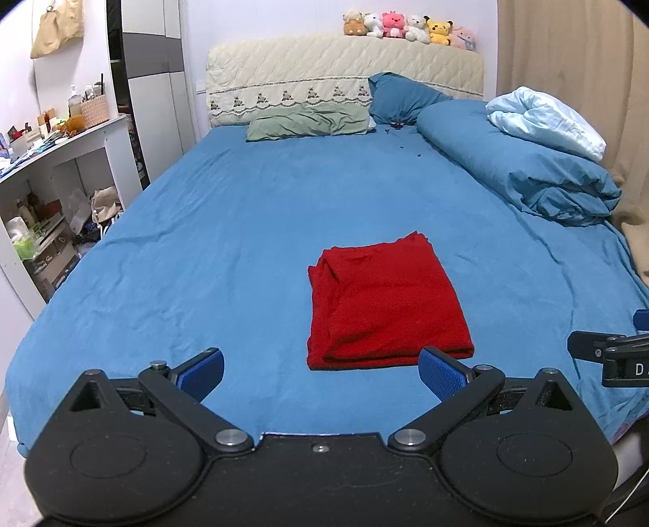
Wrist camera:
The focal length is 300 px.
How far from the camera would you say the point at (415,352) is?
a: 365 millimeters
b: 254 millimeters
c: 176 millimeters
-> a
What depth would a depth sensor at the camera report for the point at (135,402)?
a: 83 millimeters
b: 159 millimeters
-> a
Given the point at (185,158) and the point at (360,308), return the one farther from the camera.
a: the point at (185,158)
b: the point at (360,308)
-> a
